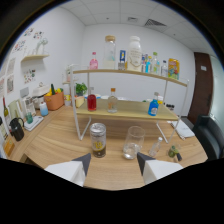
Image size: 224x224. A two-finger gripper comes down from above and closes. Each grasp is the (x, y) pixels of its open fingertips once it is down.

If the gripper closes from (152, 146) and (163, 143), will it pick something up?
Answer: Yes

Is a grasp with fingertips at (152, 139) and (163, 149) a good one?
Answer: No

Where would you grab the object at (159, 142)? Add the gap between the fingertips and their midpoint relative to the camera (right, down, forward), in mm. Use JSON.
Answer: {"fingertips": [[152, 142], [162, 146]], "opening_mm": 49, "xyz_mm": [189, 133, 309]}

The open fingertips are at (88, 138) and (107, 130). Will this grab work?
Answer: Yes

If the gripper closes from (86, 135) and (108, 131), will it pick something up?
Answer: Yes

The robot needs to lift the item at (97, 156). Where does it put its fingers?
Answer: [[87, 134], [108, 133]]

